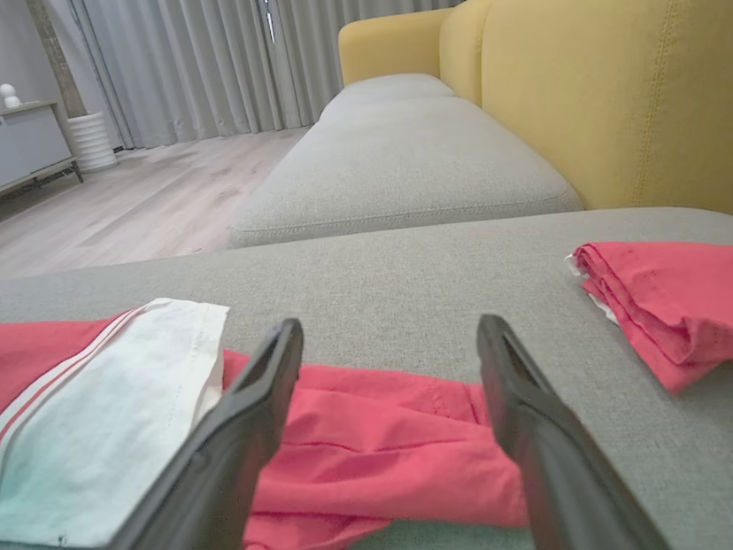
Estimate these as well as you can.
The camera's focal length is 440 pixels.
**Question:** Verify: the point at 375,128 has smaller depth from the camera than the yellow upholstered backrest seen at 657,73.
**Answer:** no

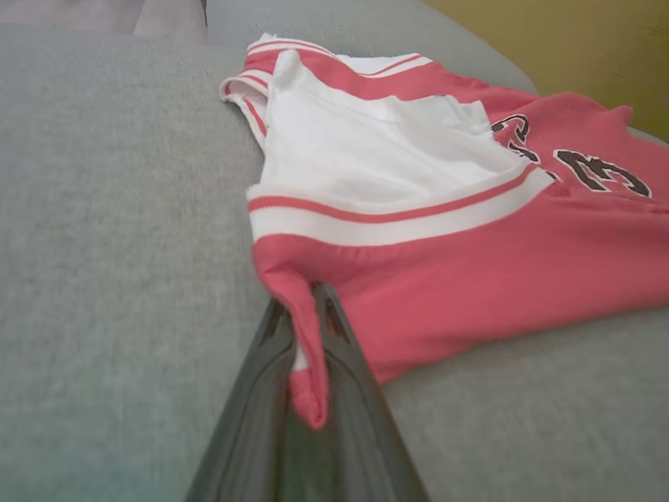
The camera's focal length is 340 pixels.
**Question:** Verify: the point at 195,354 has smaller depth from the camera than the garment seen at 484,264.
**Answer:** yes

